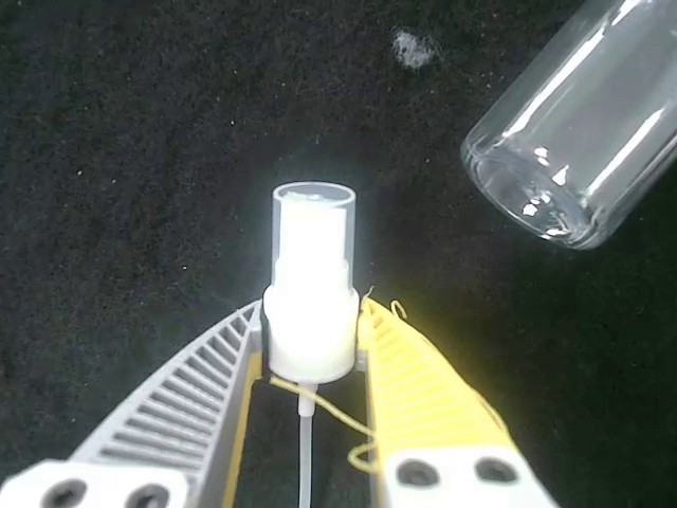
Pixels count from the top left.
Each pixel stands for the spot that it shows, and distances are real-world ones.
- Calculate the distance from point x=346, y=433 to point x=108, y=431.
- 7.8 centimeters.
- Camera distance of point x=446, y=30?
- 14.5 centimeters.
- How far off is point x=20, y=134 from whoever took this picture?
- 15.2 centimeters.
- Order point x=108, y=431 and point x=346, y=433 by distance to the camera: which is closest?
- Point x=108, y=431.
